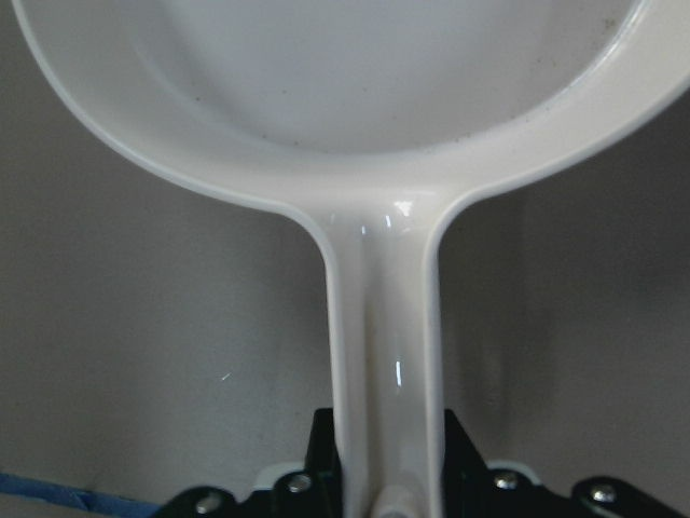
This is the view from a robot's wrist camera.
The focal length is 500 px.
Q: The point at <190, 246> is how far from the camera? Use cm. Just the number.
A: 21.2
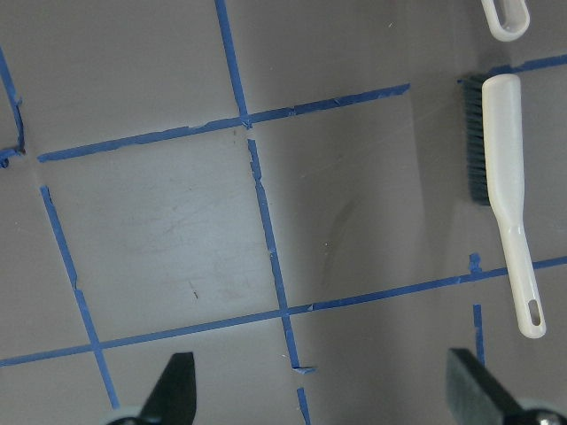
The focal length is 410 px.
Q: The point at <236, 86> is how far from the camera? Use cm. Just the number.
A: 44.7
